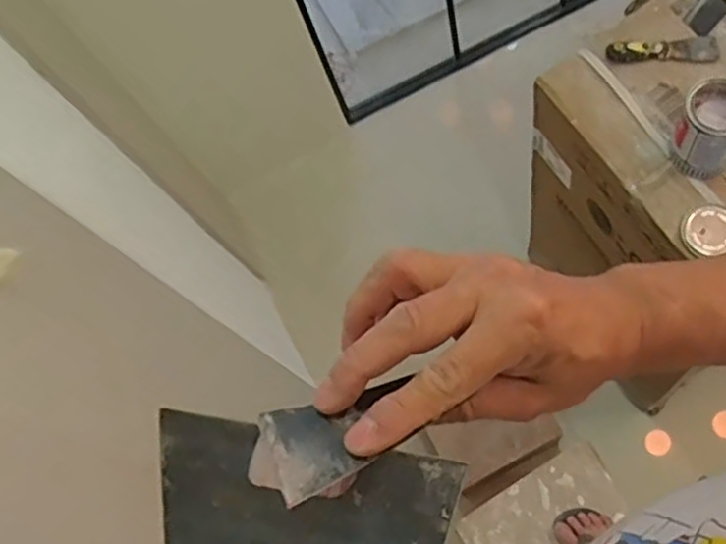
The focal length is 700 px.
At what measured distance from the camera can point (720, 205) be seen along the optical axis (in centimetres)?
104.5

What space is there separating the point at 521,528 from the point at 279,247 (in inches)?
46.73

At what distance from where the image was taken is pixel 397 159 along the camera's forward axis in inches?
85.35

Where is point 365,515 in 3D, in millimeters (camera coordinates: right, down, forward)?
(2, 105, 296)

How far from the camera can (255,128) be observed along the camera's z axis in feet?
6.876

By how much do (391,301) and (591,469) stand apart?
3.531ft

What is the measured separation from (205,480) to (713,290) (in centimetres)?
26.6

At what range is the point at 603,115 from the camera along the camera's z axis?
3.737 ft

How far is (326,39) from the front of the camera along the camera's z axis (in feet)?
7.277

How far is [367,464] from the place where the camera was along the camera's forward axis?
291 mm

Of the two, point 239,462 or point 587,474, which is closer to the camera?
point 239,462

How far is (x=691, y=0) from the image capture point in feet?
3.854

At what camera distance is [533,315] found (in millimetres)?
296

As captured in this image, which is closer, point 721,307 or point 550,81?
point 721,307

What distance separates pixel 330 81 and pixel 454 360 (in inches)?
72.72

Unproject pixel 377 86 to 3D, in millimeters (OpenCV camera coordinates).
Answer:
(71, -541, 2241)

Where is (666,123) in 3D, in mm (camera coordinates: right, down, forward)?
(500, -244, 1112)

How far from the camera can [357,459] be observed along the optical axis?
0.294 m

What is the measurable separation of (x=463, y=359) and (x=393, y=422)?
0.040 m

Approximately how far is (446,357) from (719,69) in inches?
41.66

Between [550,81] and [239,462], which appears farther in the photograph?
[550,81]
